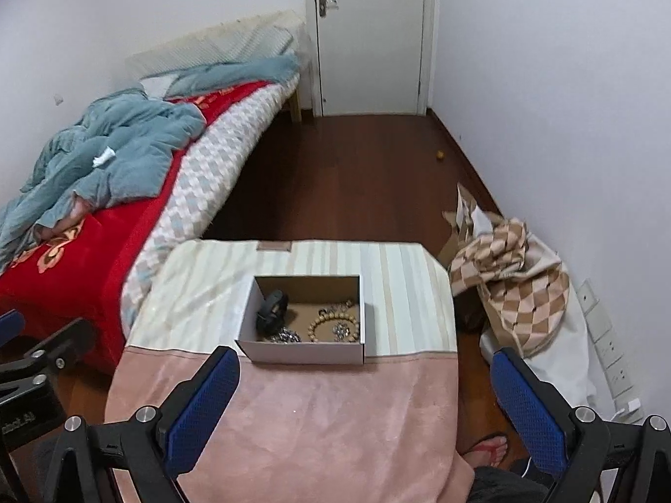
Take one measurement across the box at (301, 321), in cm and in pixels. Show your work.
Physical size ≈ 13.9 cm
Edge pixels: (301, 275), (301, 364)
Size in the image = 364 − 275 = 89 px
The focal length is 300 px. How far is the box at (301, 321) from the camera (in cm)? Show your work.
Distance from the camera = focal length × physical size / size in the image = 300 × 13.9 / 89 = 46.9 cm
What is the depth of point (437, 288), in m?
0.53
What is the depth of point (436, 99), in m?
2.04
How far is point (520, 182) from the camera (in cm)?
107.6
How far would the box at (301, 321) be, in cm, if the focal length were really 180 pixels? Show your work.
Distance from the camera = focal length × physical size / size in the image = 180 × 13.9 / 89 = 28.1 cm
